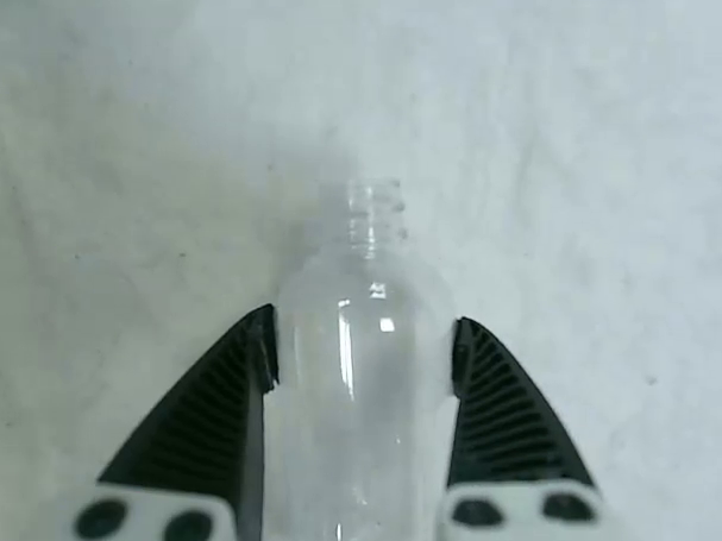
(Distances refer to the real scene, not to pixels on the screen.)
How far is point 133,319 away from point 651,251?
155 millimetres

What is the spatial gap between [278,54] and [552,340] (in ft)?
0.380

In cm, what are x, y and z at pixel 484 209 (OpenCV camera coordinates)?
(3.6, -1.8, 15.6)

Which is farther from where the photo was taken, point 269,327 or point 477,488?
point 269,327

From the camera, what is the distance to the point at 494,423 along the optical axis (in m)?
0.099

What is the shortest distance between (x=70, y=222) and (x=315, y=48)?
85mm

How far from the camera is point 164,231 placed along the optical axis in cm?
15.6

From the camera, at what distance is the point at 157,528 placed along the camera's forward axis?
72mm

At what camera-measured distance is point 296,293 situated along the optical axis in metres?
0.152

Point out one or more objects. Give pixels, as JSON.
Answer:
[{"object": "uncapped bottle", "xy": [364, 406]}]

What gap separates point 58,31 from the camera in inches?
5.77

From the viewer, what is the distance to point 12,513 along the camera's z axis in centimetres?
16.9

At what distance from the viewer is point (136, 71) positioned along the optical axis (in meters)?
0.148

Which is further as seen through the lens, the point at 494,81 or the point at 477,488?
the point at 494,81

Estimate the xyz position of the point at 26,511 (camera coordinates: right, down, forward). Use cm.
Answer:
(-10.5, 7.6, 16.9)

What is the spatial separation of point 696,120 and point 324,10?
0.360 ft

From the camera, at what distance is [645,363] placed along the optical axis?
0.165 metres
